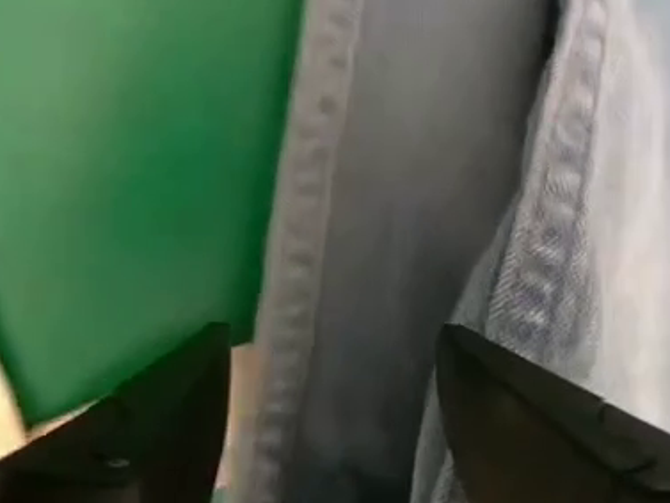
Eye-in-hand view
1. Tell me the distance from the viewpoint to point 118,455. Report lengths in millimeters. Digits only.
57
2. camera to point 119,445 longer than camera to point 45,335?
nope
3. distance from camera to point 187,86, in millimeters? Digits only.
150
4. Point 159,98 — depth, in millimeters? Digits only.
148
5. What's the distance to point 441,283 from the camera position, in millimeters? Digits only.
166
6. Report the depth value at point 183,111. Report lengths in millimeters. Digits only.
151
